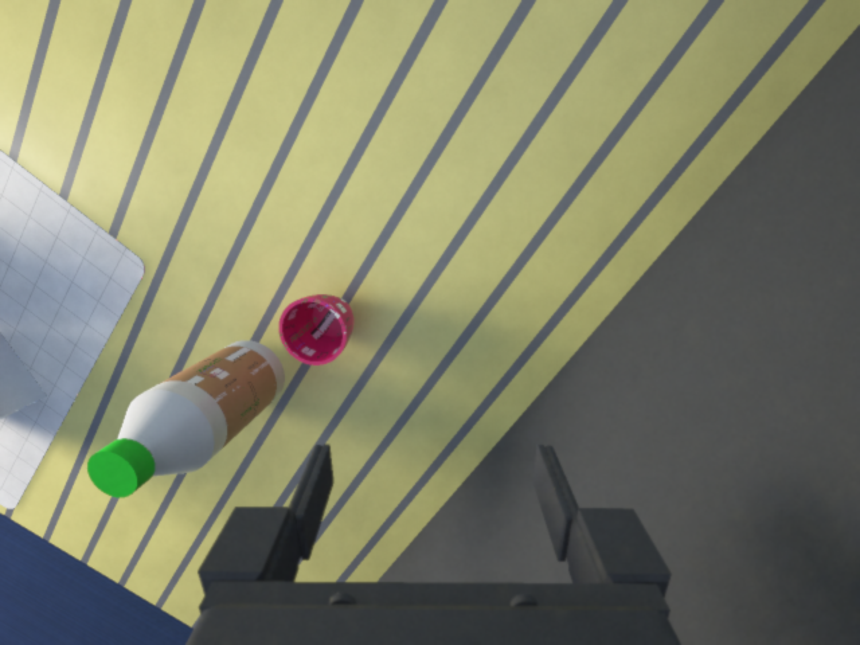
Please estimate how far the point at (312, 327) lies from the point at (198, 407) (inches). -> 4
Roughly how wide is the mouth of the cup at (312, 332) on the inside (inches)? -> 2
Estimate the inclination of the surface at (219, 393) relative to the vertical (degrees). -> 0
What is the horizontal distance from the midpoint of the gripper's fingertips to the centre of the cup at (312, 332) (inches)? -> 4
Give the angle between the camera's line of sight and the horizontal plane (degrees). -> 72
